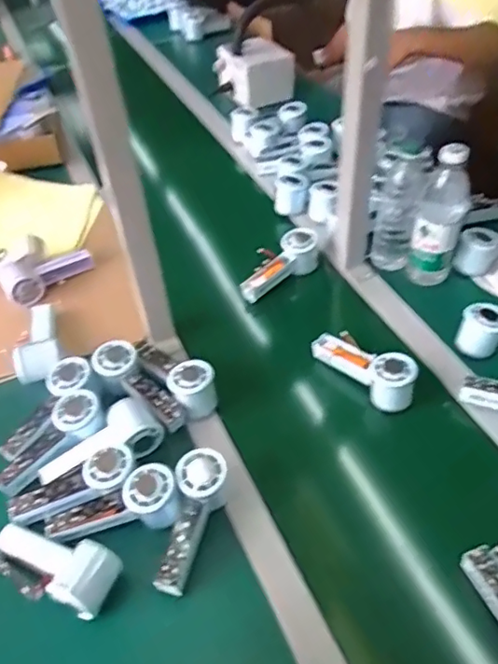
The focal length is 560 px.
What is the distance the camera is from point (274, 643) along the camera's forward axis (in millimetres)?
633

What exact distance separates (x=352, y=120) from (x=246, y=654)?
68.1cm

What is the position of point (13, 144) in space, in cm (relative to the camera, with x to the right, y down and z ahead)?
(-47.4, -37.8, 112.6)

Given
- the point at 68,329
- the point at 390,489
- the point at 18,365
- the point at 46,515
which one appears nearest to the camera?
the point at 46,515

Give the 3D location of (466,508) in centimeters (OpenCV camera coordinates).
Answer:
(39.1, 31.8, 100.2)

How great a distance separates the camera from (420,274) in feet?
3.000

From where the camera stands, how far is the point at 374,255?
0.936 metres

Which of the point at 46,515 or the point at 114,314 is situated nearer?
the point at 46,515

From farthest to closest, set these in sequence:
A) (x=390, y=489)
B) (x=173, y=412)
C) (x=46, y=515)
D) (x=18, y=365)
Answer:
(x=390, y=489)
(x=18, y=365)
(x=173, y=412)
(x=46, y=515)

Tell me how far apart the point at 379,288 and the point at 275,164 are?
36.6 cm

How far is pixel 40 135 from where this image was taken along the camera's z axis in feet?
3.757

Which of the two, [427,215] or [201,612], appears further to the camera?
[427,215]

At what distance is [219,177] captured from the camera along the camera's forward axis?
6.096 feet

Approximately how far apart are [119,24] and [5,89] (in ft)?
2.470

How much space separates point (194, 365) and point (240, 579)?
0.875 ft

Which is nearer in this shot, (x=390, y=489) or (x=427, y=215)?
(x=427, y=215)

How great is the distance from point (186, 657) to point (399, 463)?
23.45 inches

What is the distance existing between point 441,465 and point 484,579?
509 mm

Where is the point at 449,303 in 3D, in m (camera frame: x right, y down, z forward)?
(0.332, -0.047, 0.923)

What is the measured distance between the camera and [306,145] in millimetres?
1134

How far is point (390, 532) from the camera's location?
103.5 centimetres

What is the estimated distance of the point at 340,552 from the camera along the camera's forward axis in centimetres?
103.2

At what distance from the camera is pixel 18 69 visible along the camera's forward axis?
52.01 inches
